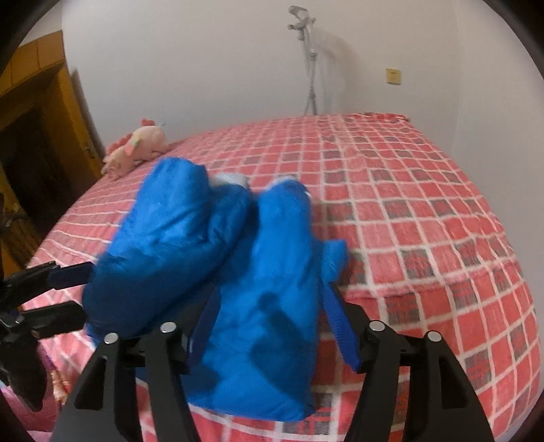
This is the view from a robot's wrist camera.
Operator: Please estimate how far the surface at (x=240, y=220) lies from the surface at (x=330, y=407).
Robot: 21.0 cm.
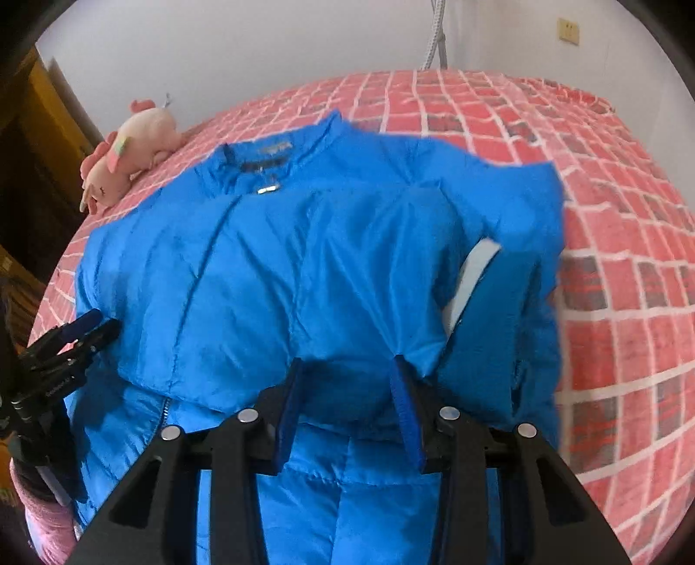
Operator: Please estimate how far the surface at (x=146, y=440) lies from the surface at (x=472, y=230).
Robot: 24.0 cm.
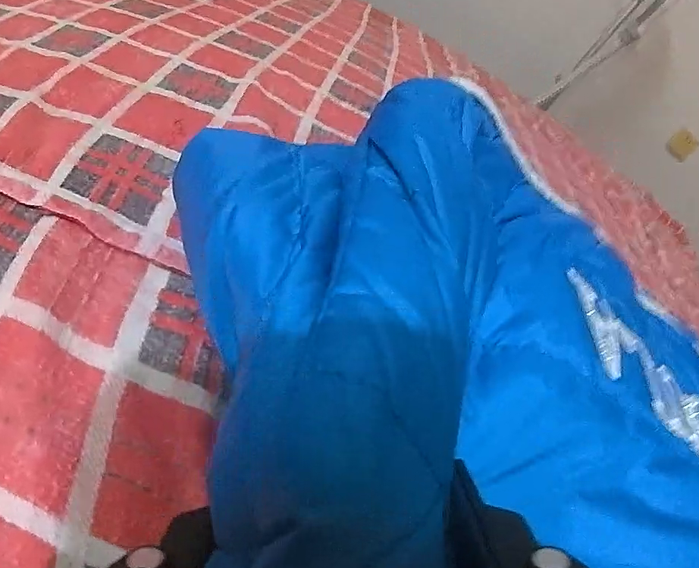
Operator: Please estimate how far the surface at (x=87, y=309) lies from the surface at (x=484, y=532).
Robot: 12.0 cm.
